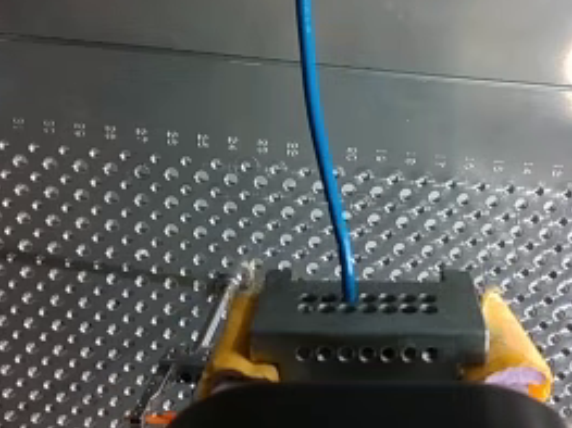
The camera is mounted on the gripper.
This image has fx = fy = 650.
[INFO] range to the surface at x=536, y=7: 0.399 metres.
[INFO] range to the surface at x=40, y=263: 0.482 metres.
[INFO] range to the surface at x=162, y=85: 0.437 metres.
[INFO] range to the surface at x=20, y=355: 0.506 metres.
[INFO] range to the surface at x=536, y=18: 0.401 metres.
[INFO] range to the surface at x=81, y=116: 0.449 metres.
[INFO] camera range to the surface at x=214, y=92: 0.435 metres.
